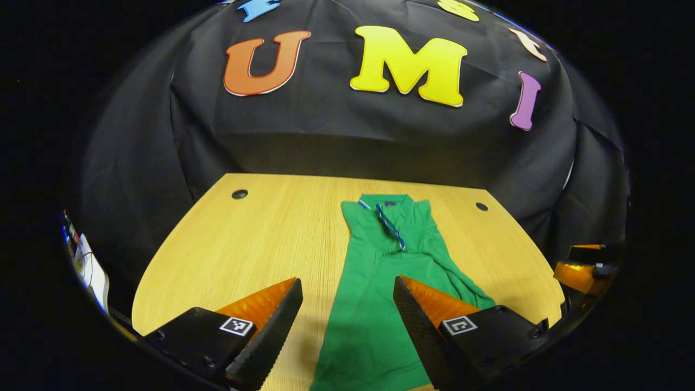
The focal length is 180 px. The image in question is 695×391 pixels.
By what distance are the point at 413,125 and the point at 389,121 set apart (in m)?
0.072

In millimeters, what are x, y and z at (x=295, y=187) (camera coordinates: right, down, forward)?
(-146, -36, 481)

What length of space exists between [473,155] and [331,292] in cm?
59.5

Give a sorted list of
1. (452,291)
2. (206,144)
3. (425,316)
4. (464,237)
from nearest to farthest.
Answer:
(425,316) → (452,291) → (464,237) → (206,144)

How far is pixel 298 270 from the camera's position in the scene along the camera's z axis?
0.255 metres

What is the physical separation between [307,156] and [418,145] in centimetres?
33.4

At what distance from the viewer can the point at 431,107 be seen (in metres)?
0.383

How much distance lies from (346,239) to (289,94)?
0.455 m

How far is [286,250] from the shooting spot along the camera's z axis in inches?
11.33

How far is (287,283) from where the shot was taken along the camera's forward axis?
0.373 feet

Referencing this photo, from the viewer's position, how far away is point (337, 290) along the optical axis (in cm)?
23.0

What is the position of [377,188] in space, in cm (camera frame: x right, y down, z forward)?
(8.9, -3.3, 50.3)

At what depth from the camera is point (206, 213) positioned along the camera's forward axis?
0.340m

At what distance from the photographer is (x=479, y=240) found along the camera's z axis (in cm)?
31.1

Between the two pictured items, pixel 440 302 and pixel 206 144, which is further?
pixel 206 144

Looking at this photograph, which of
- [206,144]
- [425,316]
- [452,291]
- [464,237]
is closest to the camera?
[425,316]

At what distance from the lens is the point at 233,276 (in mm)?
219

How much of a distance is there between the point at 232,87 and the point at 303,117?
29.7 centimetres

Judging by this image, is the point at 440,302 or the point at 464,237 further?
the point at 464,237

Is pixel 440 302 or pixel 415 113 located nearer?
pixel 440 302

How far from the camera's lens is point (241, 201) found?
40.0cm

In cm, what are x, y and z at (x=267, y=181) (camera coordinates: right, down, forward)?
(-24.6, -5.8, 49.9)

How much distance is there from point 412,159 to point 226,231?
539 millimetres
